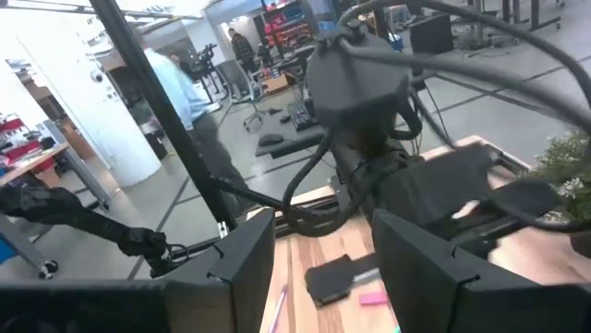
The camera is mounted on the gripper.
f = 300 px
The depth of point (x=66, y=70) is 12 ft.
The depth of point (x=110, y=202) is 14 ft.
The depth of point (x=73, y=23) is 12 ft.
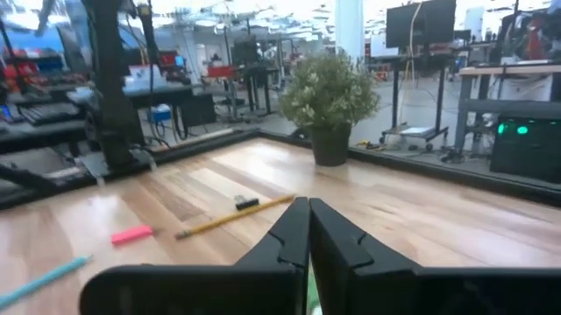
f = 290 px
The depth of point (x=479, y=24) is 10 ft.
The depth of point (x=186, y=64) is 16 ft.
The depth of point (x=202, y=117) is 17 ft.
